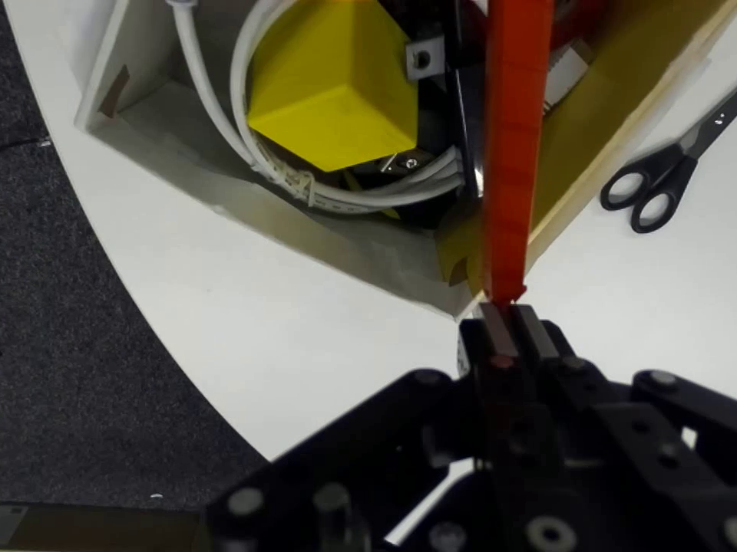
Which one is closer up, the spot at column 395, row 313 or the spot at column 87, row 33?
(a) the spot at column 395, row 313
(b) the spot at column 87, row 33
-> b
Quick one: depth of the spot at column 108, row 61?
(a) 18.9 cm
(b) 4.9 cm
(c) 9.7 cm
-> a
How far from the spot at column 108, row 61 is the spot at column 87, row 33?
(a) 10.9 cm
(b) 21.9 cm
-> a
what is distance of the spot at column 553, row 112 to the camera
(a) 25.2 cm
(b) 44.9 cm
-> a
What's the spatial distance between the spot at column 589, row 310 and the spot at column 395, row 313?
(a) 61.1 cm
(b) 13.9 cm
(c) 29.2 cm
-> b
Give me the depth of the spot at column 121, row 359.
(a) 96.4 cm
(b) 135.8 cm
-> b
